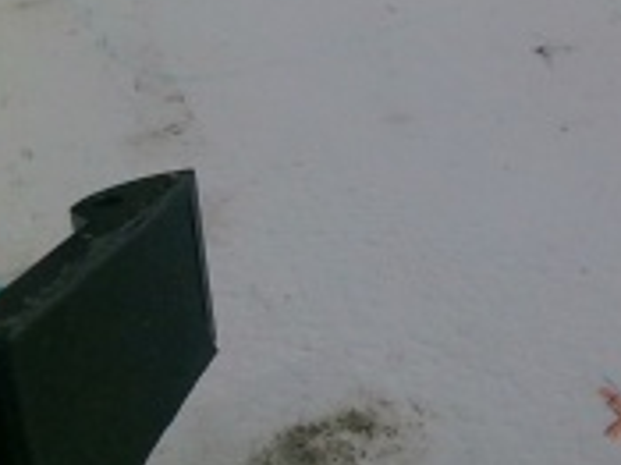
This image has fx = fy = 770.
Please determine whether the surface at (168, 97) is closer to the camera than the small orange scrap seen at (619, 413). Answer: no
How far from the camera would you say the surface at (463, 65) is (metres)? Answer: Roughly 0.241 m.
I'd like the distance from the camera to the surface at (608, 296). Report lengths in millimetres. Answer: It's about 163 mm away.
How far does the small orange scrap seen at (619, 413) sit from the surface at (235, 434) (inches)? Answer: Somewhere around 2.8 in.
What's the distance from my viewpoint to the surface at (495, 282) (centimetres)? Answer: I'd estimate 17.0 cm.
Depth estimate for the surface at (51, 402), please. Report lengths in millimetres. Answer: The surface at (51, 402) sits about 71 mm away.
